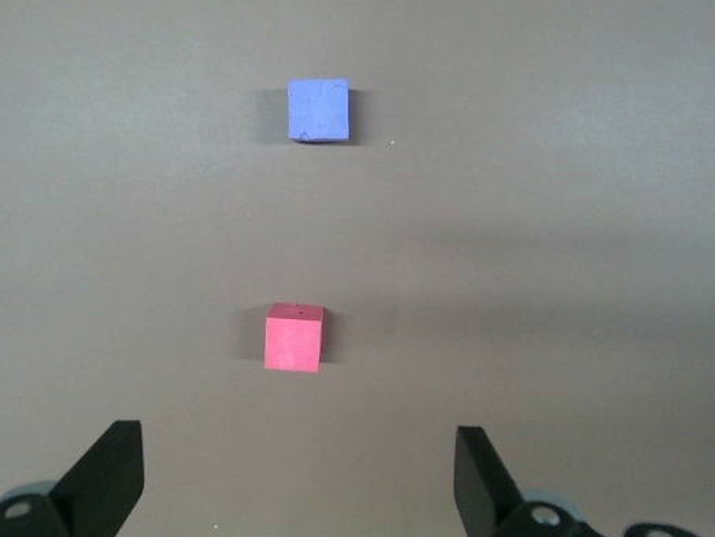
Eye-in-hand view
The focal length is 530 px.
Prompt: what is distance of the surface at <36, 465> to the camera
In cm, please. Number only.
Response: 66.0

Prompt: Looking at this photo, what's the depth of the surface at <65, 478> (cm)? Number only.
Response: 11.5

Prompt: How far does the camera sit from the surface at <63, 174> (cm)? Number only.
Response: 59.3

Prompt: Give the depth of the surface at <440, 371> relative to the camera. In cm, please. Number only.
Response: 65.2

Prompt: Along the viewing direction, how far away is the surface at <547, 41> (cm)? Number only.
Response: 58.4

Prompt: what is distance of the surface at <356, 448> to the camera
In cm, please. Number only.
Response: 66.8

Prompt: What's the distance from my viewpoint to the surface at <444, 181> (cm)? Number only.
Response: 60.9

